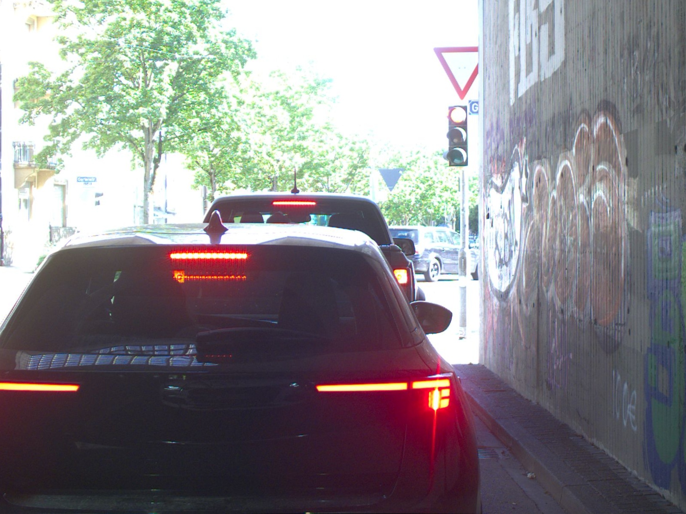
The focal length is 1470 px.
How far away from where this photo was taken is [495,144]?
1550 centimetres

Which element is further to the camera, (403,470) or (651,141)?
(651,141)

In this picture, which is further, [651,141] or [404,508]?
[651,141]

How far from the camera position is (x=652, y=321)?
27.2ft

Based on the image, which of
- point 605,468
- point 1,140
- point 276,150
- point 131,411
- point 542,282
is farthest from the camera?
point 276,150

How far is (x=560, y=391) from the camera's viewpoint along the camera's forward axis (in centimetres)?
1149

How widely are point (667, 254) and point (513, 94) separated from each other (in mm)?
6444

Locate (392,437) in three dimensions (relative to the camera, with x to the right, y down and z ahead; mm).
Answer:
(145, 530, 4351)

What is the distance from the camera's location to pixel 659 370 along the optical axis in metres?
8.10

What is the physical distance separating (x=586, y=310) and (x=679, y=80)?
9.50ft

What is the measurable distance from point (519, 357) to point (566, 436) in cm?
344

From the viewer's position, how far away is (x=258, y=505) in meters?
4.29

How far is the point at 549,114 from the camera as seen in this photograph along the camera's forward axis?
12.0 m

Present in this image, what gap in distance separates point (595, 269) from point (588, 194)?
0.63m

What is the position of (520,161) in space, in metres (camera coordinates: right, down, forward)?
(1.66, -0.89, 13.71)

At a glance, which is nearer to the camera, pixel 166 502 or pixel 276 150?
pixel 166 502

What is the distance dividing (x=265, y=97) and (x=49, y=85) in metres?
12.8

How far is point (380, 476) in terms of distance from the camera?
4327 millimetres

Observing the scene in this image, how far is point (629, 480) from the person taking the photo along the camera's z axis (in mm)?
8505

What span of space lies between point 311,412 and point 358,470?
0.22m

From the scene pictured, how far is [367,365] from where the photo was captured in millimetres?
4460

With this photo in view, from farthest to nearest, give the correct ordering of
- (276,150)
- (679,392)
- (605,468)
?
(276,150) > (605,468) > (679,392)

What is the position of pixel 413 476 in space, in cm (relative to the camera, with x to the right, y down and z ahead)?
(21, 65, 438)
